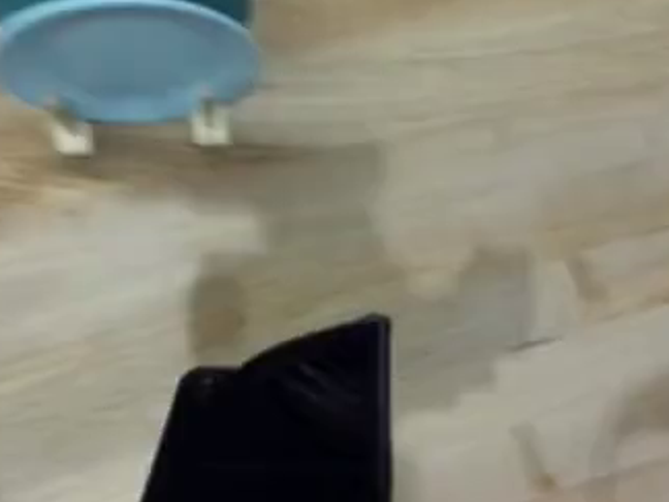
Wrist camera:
Q: Which one's further back, the surface at x=298, y=228 or the blue plates at pixel x=120, y=25?
A: The surface at x=298, y=228.
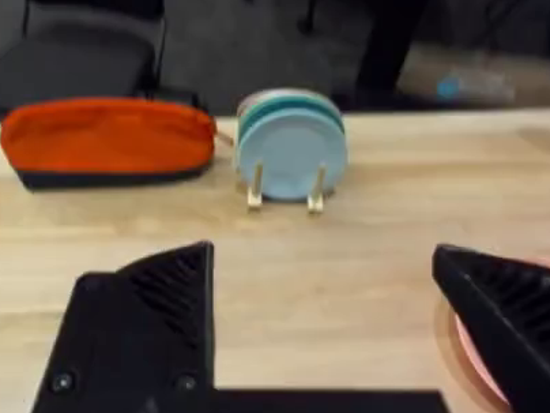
Q: Which one's further back, the surface at x=12, y=406 or the surface at x=470, y=370?
A: The surface at x=470, y=370.
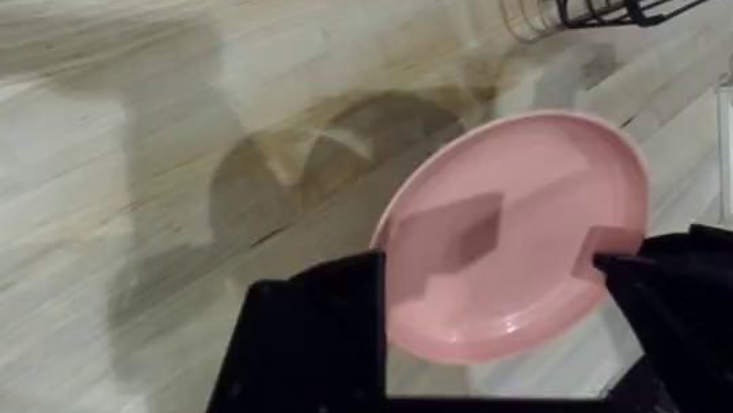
Q: Which one's further back, the surface at x=585, y=333 or the plate at pixel x=513, y=232?
A: The surface at x=585, y=333.
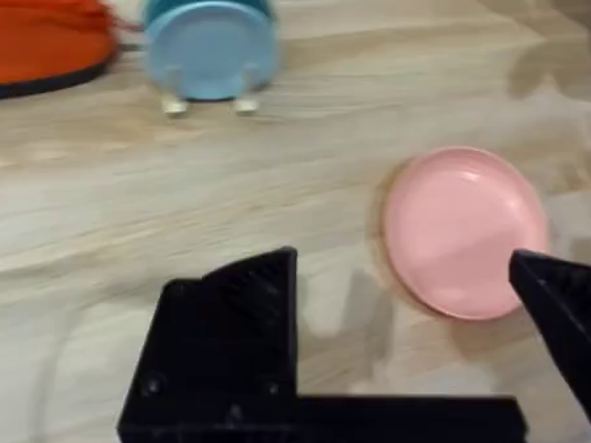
Q: Which one's further back, the surface at x=104, y=201 or the surface at x=296, y=16?
A: The surface at x=296, y=16.
